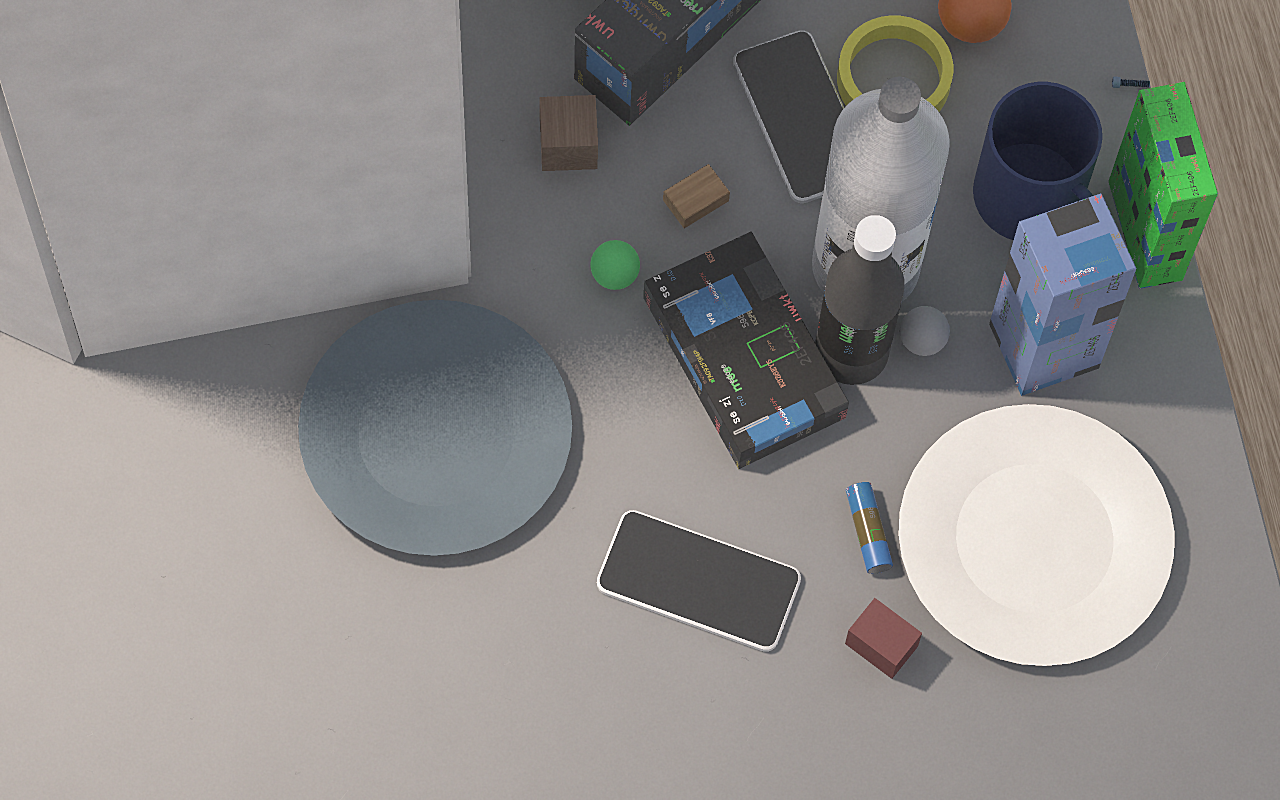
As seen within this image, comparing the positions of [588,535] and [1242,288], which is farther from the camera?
[1242,288]

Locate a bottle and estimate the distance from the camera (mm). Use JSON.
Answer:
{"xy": [883, 175], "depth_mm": 2775}

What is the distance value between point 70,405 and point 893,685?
0.69 m

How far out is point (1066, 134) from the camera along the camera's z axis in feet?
9.90

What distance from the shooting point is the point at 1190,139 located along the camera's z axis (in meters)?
2.88

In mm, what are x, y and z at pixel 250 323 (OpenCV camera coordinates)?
(-312, -61, 2982)

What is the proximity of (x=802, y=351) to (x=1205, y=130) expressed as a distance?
42.86 inches

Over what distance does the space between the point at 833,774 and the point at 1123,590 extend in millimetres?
272

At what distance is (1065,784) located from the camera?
286.4 cm

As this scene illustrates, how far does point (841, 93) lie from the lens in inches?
120.71

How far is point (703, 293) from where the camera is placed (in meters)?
2.96

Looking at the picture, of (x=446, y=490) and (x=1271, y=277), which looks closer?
(x=446, y=490)

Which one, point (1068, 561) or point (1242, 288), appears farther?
point (1242, 288)

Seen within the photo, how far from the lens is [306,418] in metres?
2.94

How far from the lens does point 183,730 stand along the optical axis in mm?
2862

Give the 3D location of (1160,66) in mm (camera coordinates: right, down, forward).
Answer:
(549, -352, 3930)

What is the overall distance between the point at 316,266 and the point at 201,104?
32.2cm

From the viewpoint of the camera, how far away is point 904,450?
296.0 centimetres

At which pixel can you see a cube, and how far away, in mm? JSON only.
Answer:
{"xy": [568, 133], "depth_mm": 3004}
